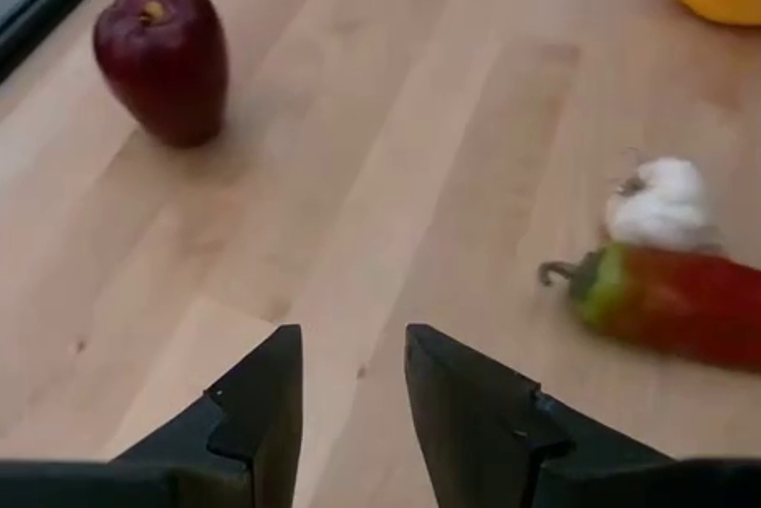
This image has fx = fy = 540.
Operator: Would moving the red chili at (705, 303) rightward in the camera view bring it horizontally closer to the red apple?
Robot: No.
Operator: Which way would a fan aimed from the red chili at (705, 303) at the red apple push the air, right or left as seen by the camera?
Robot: Left.
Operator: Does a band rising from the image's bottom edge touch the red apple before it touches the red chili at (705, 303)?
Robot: No.
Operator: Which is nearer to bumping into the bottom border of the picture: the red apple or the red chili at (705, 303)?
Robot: The red chili.
